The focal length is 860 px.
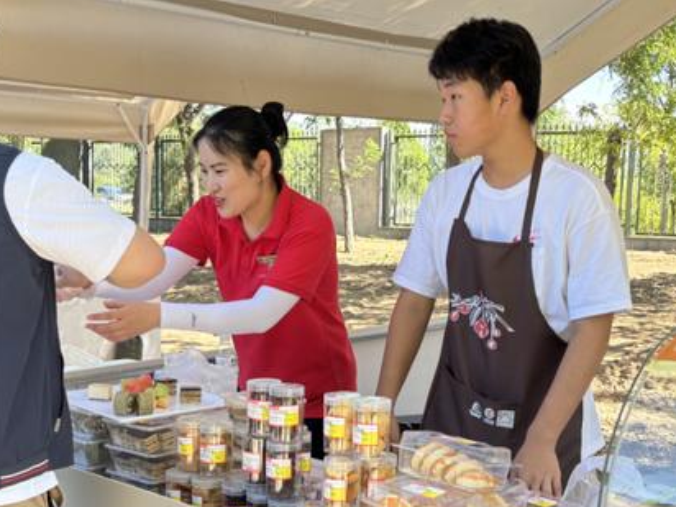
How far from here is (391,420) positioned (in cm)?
187

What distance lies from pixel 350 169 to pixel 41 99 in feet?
30.6

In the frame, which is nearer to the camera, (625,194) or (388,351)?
(388,351)

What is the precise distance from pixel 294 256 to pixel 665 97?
7.47 metres

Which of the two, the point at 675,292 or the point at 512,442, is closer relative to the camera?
the point at 512,442

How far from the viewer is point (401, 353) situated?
232 centimetres

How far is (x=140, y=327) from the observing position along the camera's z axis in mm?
1969

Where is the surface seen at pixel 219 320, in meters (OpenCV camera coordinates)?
(-0.31, 0.18, 2.23)

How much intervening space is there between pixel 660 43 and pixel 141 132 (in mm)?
4792

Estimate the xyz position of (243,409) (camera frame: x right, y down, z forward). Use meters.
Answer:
(-0.21, 0.34, 1.90)

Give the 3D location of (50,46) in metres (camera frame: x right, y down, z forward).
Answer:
(-1.03, -0.74, 2.98)

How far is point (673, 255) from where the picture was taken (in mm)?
12023

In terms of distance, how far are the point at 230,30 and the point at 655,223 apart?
9969 mm

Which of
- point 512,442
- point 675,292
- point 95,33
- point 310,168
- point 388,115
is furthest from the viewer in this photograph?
point 310,168

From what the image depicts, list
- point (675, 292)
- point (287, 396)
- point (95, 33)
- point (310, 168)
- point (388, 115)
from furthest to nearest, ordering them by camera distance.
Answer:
point (310, 168), point (675, 292), point (388, 115), point (95, 33), point (287, 396)

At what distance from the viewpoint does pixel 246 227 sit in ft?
8.54

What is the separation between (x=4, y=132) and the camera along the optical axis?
614 centimetres

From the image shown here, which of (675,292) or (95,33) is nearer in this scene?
(95,33)

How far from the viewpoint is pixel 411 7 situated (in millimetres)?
3605

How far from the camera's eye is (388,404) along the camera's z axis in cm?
171

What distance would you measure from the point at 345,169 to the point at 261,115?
37.9 feet

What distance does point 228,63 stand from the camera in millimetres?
3590

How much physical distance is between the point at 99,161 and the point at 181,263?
1391cm
